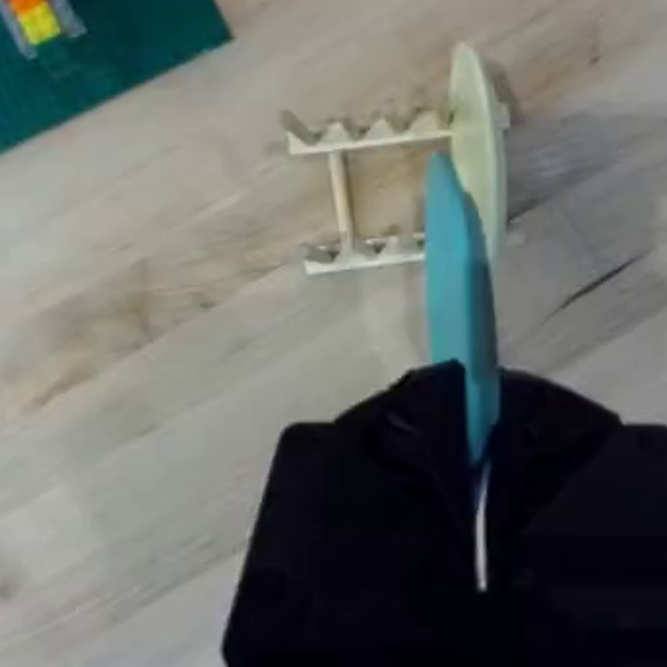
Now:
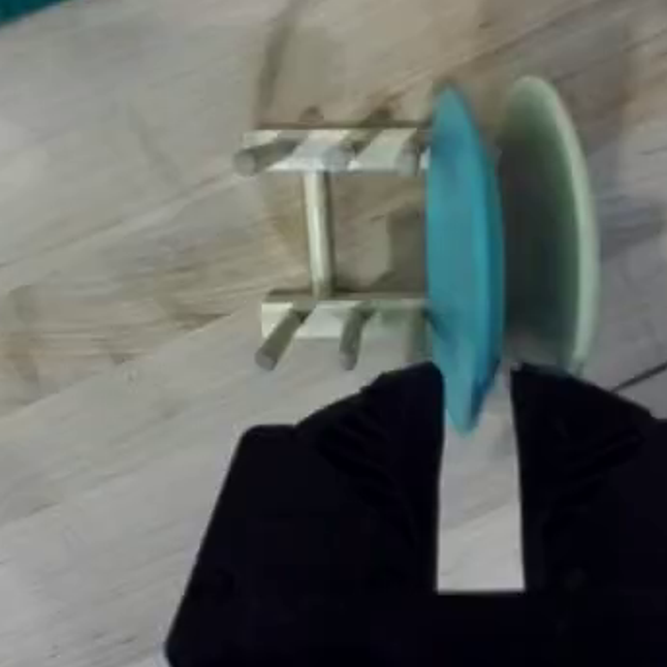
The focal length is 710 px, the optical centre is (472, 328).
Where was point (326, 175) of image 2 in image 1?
[344, 154]
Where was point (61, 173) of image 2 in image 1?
[169, 177]
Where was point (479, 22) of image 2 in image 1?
[439, 48]
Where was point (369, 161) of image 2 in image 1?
[373, 139]
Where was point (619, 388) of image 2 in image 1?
[575, 298]
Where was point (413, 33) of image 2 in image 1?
[396, 60]
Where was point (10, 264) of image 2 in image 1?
[134, 243]
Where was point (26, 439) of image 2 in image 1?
[139, 374]
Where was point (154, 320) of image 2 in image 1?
[230, 275]
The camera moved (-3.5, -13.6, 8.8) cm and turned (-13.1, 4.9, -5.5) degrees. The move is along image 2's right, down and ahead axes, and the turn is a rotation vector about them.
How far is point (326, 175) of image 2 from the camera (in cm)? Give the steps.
Same point in image 1: (344, 154)
Lens distortion: small
With the camera's turn undone = (344, 154) rotated by (13.1, -4.9, 5.5) degrees = (293, -54)
Shift in y = -54 − 175 = -229 px
Pixels from centre = -54 − 328 = -382 px
Depth = (focal length × move down − pixels from centre × move ahead) ÷ shift = (710 × (-13.6) − (-382) × 8.8) ÷ (-229) = (-9656 − (-3361.6)) ÷ (-229) = -6294.4 ÷ (-229) = 27.5 cm
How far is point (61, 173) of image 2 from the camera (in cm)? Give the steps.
Same point in image 1: (169, 177)
Lens distortion: small
With the camera's turn undone = (169, 177) rotated by (13.1, -4.9, 5.5) degrees = (90, -52)
Shift in y = -52 − 173 = -225 px
Pixels from centre = -52 − 328 = -380 px
Depth = (focal length × move down − pixels from centre × move ahead) ÷ shift = (710 × (-13.6) − (-380) × 8.8) ÷ (-225) = (-9656 − (-3344)) ÷ (-225) = -6312 ÷ (-225) = 28.1 cm
